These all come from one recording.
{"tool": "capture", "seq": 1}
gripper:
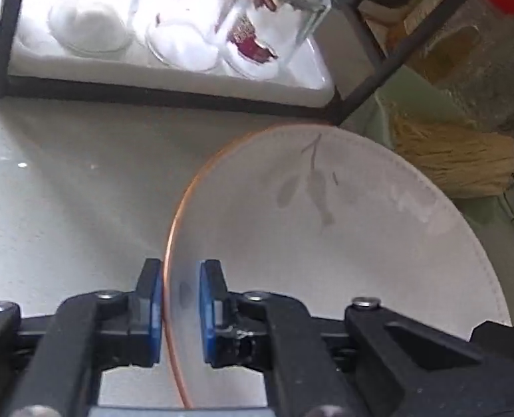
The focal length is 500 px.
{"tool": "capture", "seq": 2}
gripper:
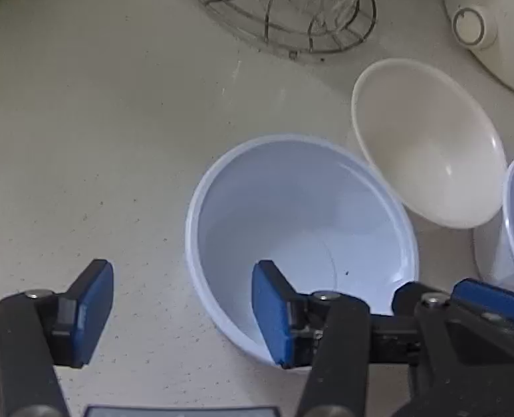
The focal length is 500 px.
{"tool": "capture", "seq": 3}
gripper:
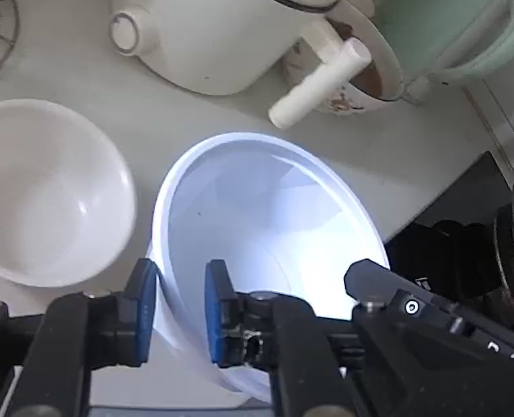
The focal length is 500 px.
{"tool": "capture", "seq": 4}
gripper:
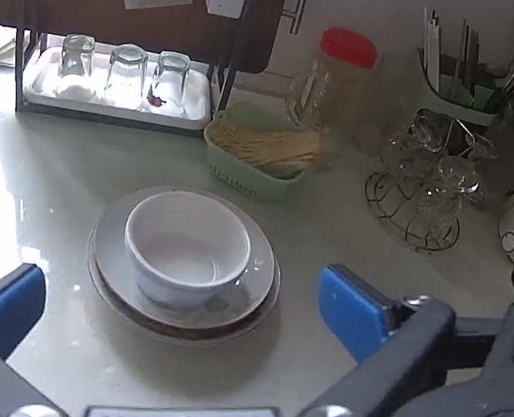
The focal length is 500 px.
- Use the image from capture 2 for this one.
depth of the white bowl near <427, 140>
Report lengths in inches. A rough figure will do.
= 14
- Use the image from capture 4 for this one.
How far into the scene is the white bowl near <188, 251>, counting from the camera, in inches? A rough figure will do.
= 21
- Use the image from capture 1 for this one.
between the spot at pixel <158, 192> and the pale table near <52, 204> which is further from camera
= spot at pixel <158, 192>
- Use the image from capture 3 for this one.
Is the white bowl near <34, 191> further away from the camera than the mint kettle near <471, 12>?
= No.
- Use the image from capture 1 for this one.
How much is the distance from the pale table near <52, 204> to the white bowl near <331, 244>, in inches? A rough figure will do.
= 6
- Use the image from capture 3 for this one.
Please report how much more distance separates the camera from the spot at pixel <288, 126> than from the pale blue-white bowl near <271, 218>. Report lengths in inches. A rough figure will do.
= 9
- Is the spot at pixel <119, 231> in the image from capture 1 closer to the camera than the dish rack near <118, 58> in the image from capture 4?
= Yes.
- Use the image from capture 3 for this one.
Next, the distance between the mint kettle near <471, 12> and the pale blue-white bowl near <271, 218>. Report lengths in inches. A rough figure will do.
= 20
